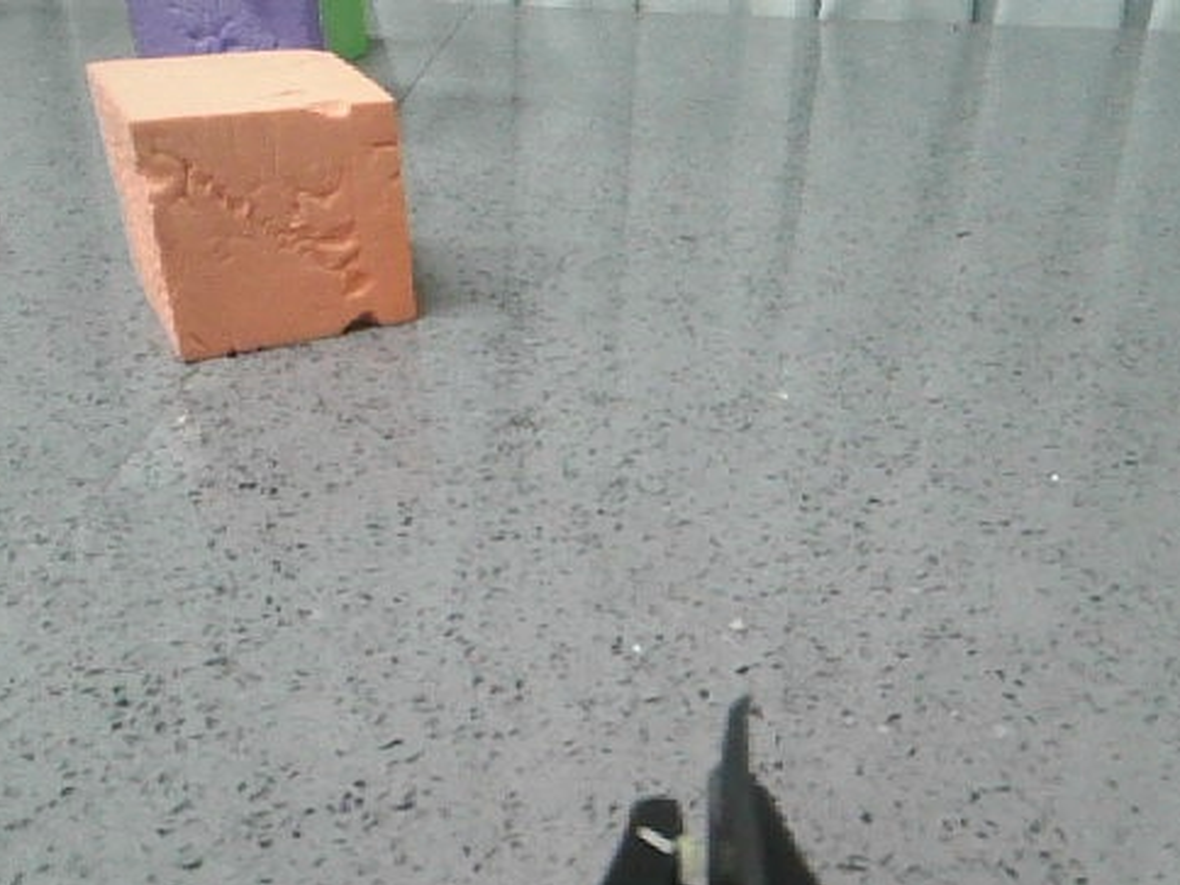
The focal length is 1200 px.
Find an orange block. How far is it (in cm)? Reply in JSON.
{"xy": [254, 193], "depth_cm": 29.3}
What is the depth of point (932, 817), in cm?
18.9
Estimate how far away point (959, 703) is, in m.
0.211
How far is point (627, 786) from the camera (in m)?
0.192
